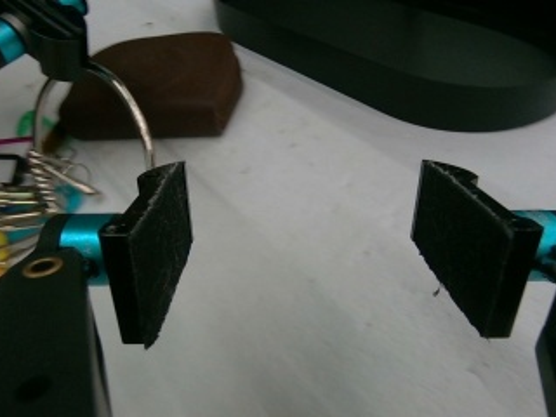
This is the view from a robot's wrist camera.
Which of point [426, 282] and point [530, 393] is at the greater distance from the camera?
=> point [426, 282]
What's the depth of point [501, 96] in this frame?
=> approx. 19.4 cm
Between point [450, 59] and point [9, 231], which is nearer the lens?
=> point [9, 231]
